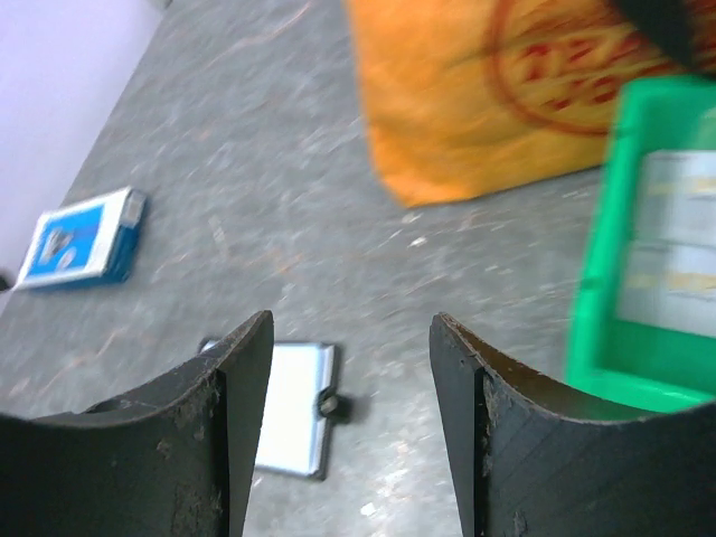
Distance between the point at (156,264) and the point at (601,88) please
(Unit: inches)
Best guess: 18.4 inches.

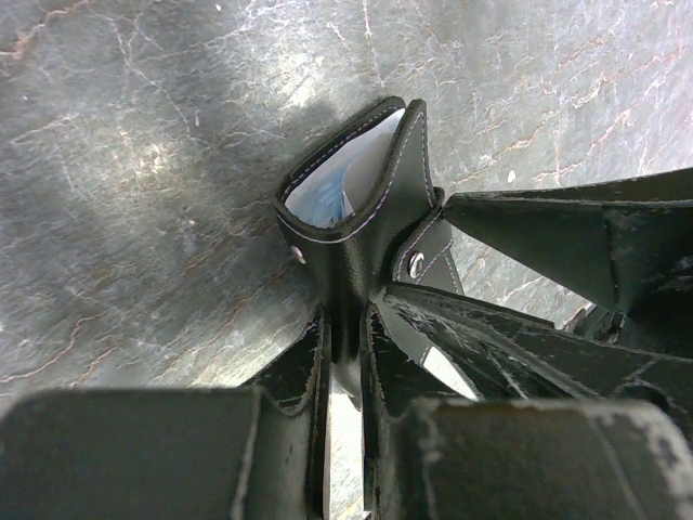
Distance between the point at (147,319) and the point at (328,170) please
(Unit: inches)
Best guess: 2.7 inches.

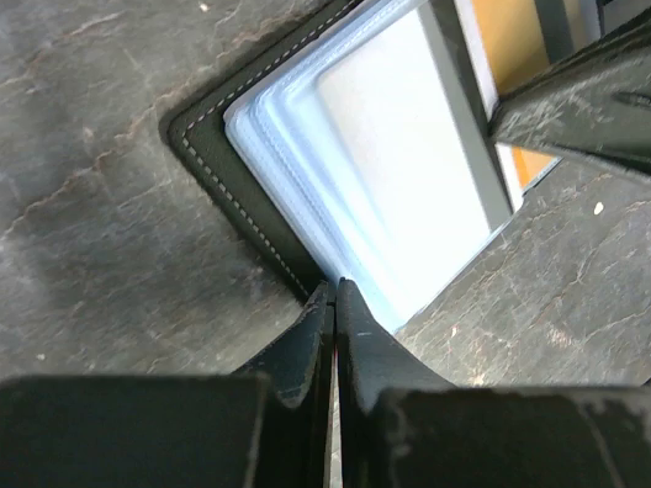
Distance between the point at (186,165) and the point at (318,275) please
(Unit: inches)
Best guess: 2.0 inches.

